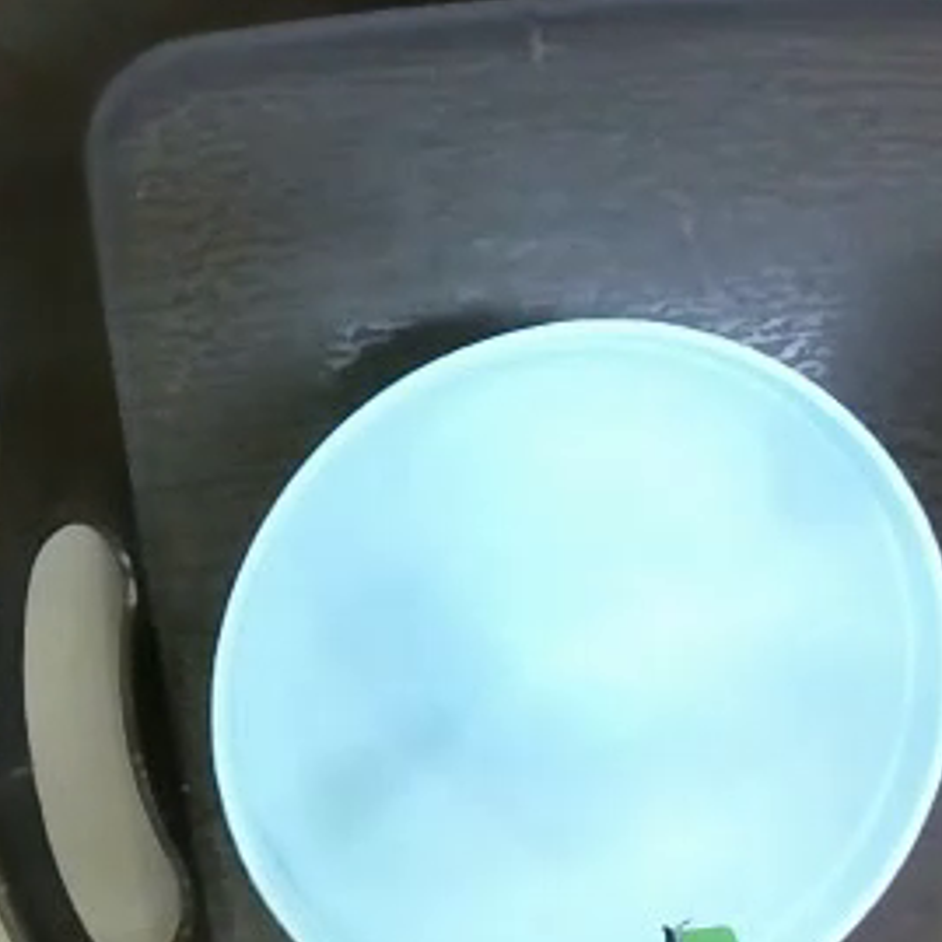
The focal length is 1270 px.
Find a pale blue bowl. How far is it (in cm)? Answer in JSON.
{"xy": [590, 656], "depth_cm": 21.5}
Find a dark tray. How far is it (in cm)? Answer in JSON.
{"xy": [940, 131], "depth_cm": 22.5}
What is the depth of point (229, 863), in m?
0.241
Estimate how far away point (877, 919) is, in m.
0.250
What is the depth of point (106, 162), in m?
0.217
